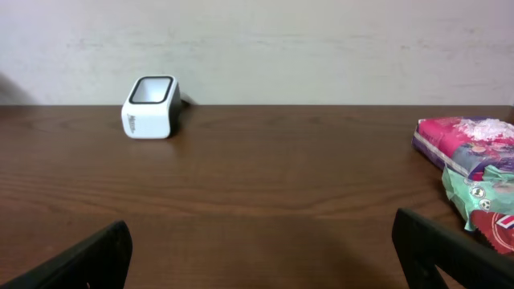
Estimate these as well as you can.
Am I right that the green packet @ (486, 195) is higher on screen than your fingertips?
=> yes
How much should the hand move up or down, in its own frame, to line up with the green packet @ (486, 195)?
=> down: 10.0 centimeters
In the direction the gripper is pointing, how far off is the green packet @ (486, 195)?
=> 16.6 centimeters
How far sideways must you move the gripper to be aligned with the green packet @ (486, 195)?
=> right: 25.6 centimeters
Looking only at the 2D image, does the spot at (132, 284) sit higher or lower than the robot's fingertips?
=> lower
